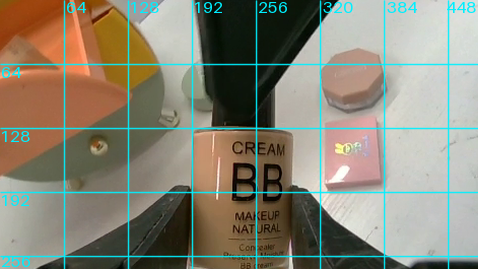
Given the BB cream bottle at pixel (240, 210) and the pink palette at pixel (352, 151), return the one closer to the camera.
BB cream bottle
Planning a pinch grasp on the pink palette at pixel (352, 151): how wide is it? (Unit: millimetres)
52
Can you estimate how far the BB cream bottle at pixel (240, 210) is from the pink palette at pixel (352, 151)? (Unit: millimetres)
279
